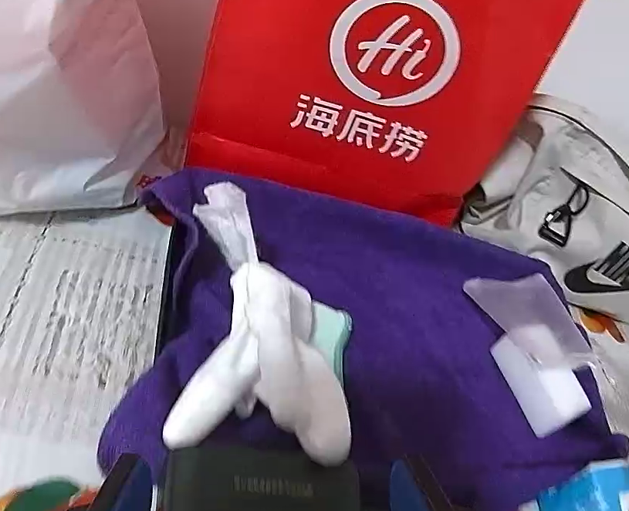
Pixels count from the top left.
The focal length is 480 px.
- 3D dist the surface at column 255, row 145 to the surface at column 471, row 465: 26 centimeters
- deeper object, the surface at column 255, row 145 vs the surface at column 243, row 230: the surface at column 255, row 145
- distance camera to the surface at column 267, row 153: 34 centimeters
